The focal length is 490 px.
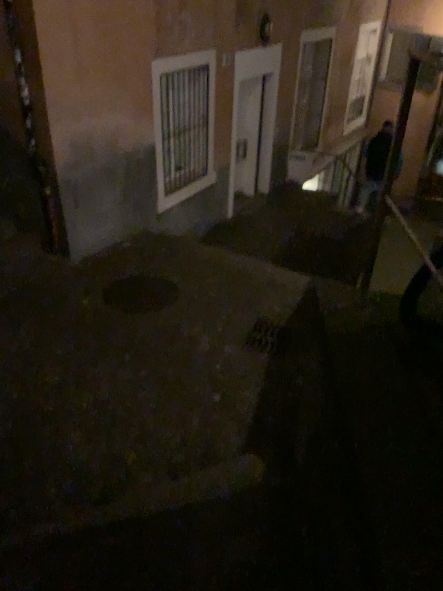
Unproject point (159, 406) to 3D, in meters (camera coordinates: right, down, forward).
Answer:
(-0.43, 0.82, 3.46)

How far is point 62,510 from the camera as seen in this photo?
2.63 m

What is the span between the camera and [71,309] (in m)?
4.52

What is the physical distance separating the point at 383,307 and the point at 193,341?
7.99 feet

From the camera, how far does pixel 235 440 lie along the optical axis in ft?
10.4

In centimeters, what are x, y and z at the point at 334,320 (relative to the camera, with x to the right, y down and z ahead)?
(43, 12, 185)

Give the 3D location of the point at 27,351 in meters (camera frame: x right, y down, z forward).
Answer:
(-1.55, 0.50, 3.95)

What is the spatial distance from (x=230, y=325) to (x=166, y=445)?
60.0 inches

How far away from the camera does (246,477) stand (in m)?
2.64

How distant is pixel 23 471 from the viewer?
9.59 ft

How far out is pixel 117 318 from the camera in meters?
4.42

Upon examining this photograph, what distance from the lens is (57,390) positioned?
3562 millimetres

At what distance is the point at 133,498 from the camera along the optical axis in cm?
269

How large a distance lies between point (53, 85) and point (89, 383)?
9.09 ft

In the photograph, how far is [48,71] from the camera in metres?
4.41

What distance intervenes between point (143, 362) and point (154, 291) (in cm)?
117
